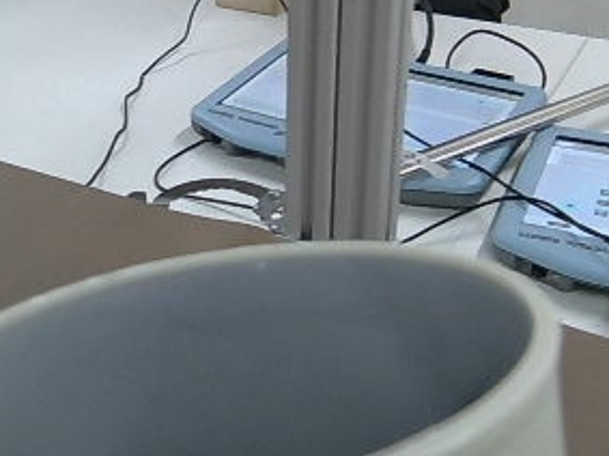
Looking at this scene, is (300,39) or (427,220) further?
(427,220)

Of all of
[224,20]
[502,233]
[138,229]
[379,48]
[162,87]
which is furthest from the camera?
[224,20]

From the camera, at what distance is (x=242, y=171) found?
93.2 cm

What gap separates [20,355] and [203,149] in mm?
829

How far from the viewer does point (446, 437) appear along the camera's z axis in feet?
0.350

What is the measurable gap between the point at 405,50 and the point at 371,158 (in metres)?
0.063

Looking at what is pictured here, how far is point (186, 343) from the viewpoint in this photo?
0.164 meters

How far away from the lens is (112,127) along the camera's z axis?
1014 mm

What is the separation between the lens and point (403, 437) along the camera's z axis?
6.37 inches

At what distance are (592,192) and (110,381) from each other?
0.745 metres

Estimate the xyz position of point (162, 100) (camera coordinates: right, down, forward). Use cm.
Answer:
(-15.4, -13.9, 106.9)

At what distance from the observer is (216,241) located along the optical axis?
649mm

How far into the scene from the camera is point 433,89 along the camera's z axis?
1.023m

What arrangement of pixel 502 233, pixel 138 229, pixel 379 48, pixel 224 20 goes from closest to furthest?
pixel 379 48 < pixel 138 229 < pixel 502 233 < pixel 224 20

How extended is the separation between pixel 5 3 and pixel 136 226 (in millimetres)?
784

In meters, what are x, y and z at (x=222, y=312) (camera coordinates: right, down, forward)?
(-0.013, 0.014, 0.163)

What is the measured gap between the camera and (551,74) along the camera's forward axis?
112.5 cm

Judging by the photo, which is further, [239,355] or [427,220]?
[427,220]

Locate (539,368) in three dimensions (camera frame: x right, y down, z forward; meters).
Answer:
(0.026, 0.016, 0.119)

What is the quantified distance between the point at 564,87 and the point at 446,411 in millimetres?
993

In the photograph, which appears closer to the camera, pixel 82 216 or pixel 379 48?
pixel 379 48

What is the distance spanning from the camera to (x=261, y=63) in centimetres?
106.4

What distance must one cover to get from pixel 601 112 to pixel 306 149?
1.732 ft
